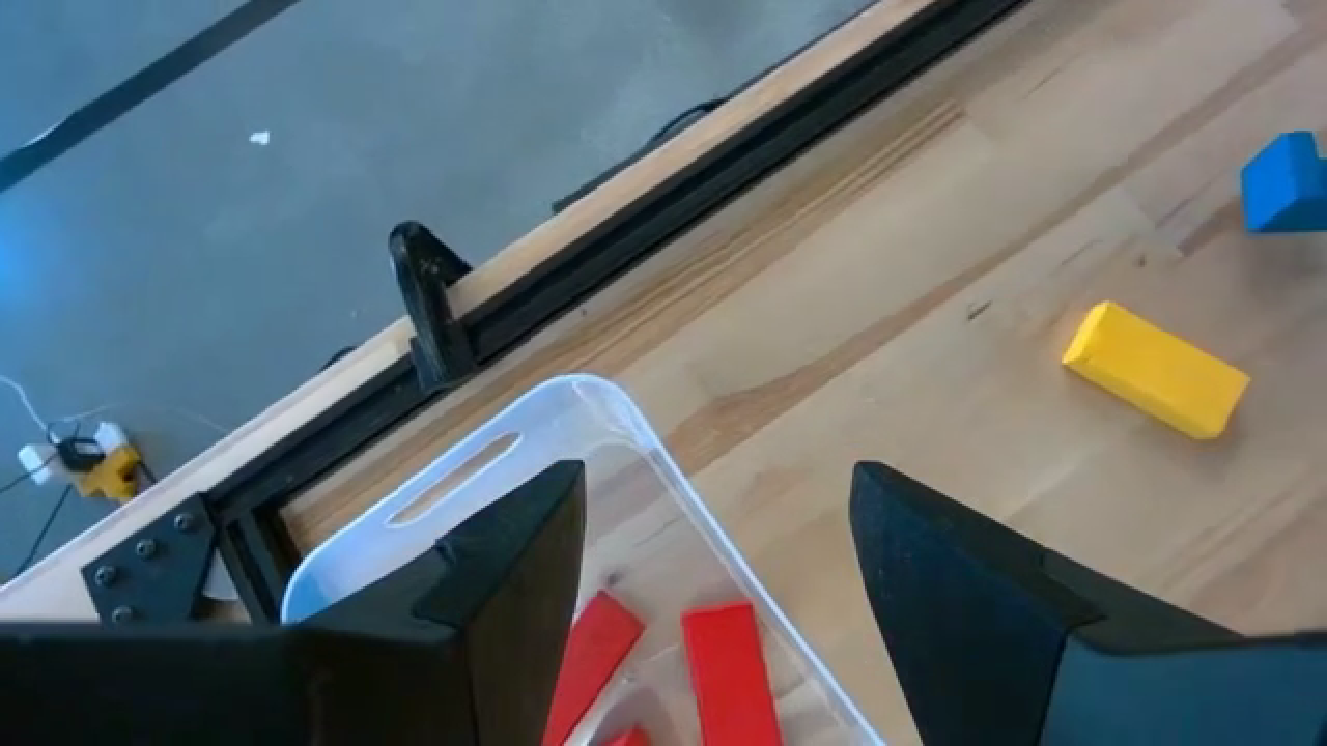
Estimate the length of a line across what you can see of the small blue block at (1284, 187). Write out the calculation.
Real size ≈ 3.8 cm
Opposite edges: (1284, 135), (1284, 231)
Size in the image = 231 − 135 = 96 px
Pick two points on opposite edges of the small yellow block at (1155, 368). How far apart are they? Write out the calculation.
Real size ≈ 3.1 cm
Opposite edges: (1136, 404), (1173, 337)
Size in the image = √((1173 − 1136)² + (404 − 337)²) = 77 px
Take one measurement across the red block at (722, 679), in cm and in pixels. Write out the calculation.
Real size ≈ 2.9 cm
Opposite edges: (692, 685), (765, 671)
Size in the image = √((765 − 692)² + (685 − 671)²) = 74 px
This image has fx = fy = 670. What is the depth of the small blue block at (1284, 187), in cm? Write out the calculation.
Distance = focal length × real size ÷ size in the image = 670 × 3.8 ÷ 96 = 26.5 cm
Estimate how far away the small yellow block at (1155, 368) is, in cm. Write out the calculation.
Distance = focal length × real size ÷ size in the image = 670 × 3.1 ÷ 77 = 27.0 cm
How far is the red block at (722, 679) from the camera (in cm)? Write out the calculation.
Distance = focal length × real size ÷ size in the image = 670 × 2.9 ÷ 74 = 26.3 cm
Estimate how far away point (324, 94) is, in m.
1.41
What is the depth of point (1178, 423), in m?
0.27
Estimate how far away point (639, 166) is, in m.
0.32
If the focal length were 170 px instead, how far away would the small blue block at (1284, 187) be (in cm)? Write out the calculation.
Distance = focal length × real size ÷ size in the image = 170 × 3.8 ÷ 96 = 6.7 cm
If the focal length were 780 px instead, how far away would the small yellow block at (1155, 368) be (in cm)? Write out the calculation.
Distance = focal length × real size ÷ size in the image = 780 × 3.1 ÷ 77 = 31.4 cm
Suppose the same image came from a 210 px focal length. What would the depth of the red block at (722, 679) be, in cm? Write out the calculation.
Distance = focal length × real size ÷ size in the image = 210 × 2.9 ÷ 74 = 8.2 cm
